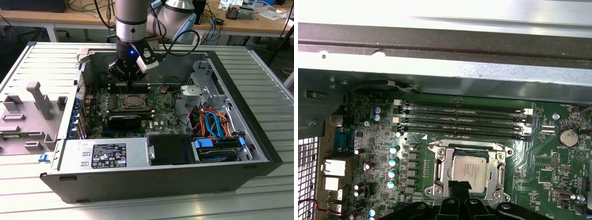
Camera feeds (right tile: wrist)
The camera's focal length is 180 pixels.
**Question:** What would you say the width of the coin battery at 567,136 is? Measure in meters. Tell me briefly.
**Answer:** The coin battery at 567,136 has a width of 0.023 meters.

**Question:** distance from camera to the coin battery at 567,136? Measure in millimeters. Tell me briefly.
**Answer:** The distance from the camera to the coin battery at 567,136 is 209 millimeters.

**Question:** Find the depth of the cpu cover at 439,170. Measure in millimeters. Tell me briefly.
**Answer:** Relative to the camera, the cpu cover at 439,170 sits at a depth of 215 millimeters.

